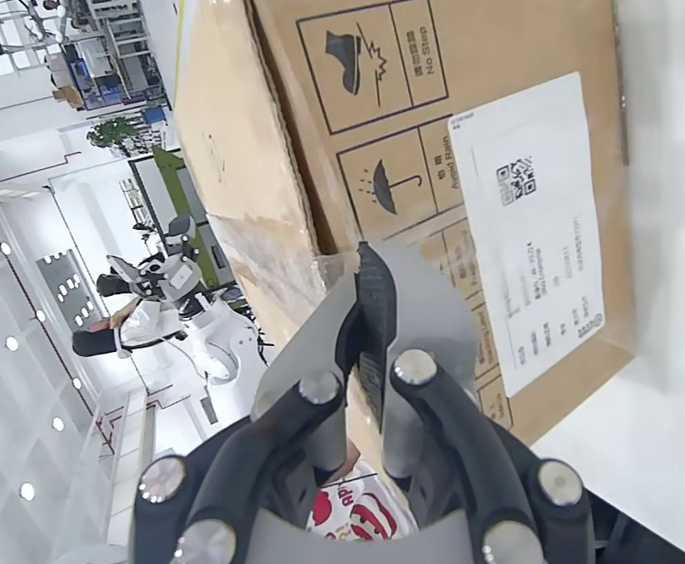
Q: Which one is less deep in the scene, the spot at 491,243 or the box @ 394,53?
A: The box @ 394,53 is closer.
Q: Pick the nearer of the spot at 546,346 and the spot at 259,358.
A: It looks like the spot at 546,346 is nearer.
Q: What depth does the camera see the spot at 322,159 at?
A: Estimated at 12.4cm.
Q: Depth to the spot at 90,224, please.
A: Roughly 624.5cm from the viewpoint.
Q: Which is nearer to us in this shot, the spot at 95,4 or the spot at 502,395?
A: The spot at 502,395, by the look of it.
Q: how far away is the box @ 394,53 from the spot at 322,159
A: approx 4.1cm
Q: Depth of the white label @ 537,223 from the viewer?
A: 16.7cm from the camera.
